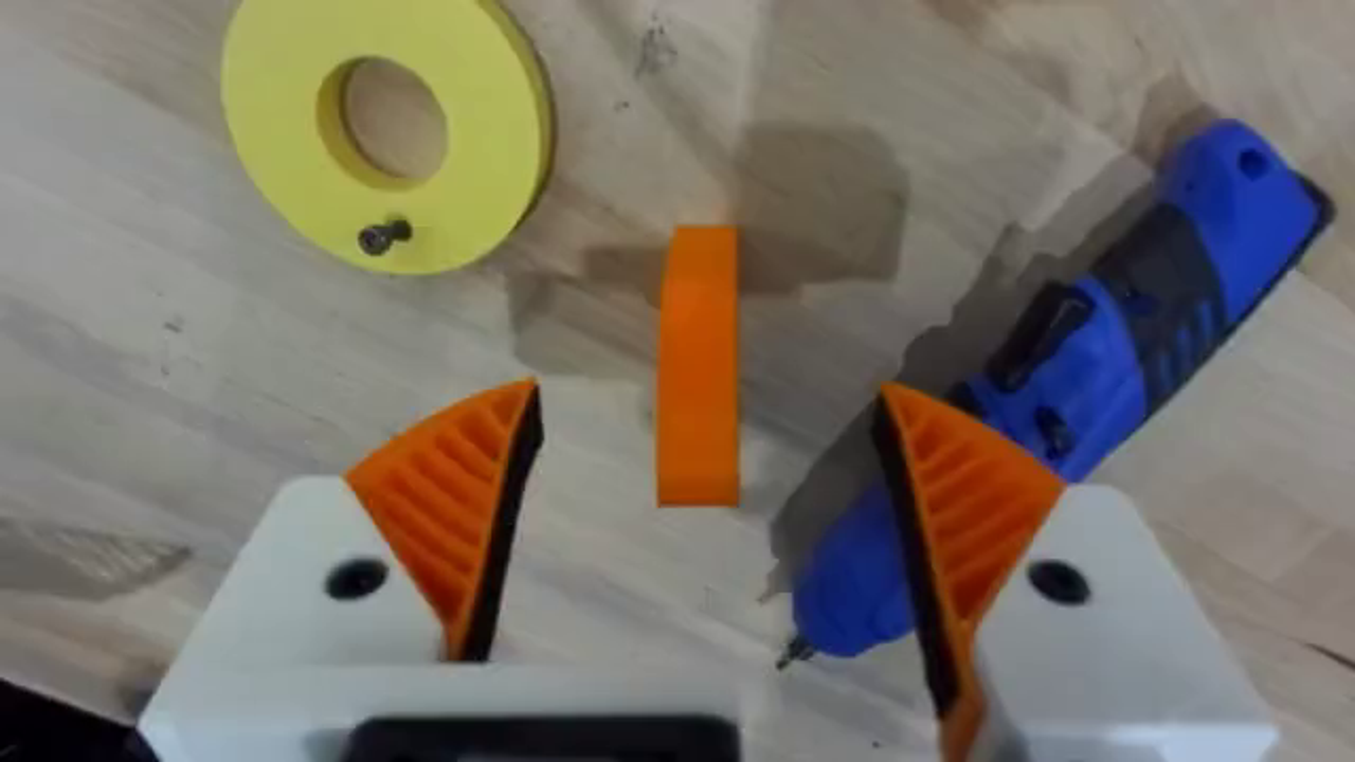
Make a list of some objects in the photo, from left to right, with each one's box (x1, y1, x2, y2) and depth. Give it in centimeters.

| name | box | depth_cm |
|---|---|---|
| yellow ring | [222, 0, 553, 275] | 20.9 |
| small metal screw | [358, 218, 413, 256] | 21.7 |
| orange rectangular block | [656, 226, 739, 506] | 18.5 |
| blue electric screwdriver | [777, 121, 1334, 669] | 21.6 |

